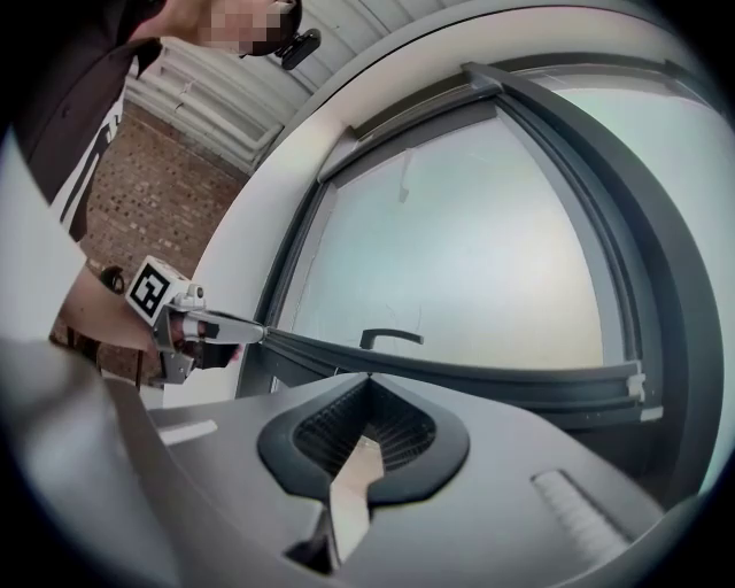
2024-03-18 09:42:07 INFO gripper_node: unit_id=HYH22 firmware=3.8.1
distance camera point [296, 151]
Give it in m. Format: JSON -> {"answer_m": 0.705}
What's the depth of point [474, 229] in this frame? Give it in m. Format: JSON -> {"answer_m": 0.303}
distance from camera to the handle at pixel [387, 333]? Give it in m. Format: JSON -> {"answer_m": 0.328}
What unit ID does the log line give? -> The unit ID in the log line is HYH22.
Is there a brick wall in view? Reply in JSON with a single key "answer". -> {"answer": "yes"}
Determine whether point [471, 178] or point [277, 339] is closer to the camera. Format: JSON -> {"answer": "point [471, 178]"}
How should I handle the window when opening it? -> Turn the handle gently and move the window slowly, without forcing it and with fingers clear of the frame.
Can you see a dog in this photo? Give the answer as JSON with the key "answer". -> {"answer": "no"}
